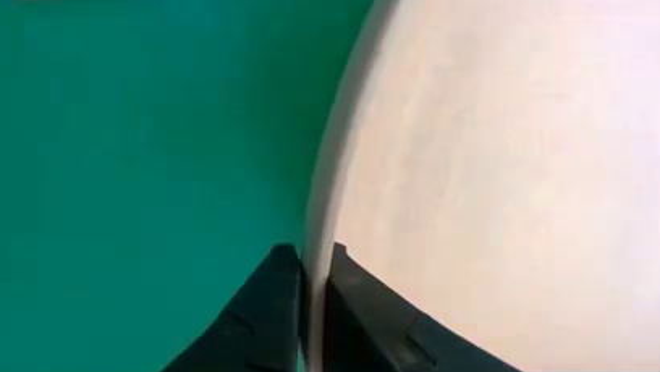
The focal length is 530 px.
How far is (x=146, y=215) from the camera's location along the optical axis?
232 mm

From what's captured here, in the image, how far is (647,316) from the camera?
16.6 cm

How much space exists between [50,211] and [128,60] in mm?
77

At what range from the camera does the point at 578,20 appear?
0.129 meters

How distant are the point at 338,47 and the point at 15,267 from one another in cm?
17.8

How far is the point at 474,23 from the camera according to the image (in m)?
0.115

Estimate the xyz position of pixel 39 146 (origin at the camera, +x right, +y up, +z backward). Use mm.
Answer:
(-127, 17, -218)

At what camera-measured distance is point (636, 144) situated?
150 mm

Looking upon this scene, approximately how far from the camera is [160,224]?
0.233 m

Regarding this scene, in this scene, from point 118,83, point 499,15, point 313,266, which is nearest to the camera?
point 313,266

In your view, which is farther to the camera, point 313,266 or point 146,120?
point 146,120

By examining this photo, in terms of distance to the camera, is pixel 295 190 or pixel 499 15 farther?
pixel 295 190

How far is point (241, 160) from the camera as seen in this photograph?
0.231m

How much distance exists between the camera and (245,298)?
3.09 inches

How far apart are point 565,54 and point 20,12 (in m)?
0.201

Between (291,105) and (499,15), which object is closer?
(499,15)

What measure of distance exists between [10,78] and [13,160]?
0.036m

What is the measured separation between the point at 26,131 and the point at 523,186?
197 mm

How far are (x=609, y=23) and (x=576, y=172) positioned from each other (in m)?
0.037

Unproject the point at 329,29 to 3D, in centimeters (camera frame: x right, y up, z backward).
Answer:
(-0.1, 6.5, -22.1)

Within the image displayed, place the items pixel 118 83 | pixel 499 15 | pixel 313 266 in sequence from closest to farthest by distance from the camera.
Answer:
pixel 313 266
pixel 499 15
pixel 118 83

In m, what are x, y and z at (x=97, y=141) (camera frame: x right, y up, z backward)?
(-0.102, 0.020, -0.221)

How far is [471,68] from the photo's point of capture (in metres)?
0.120
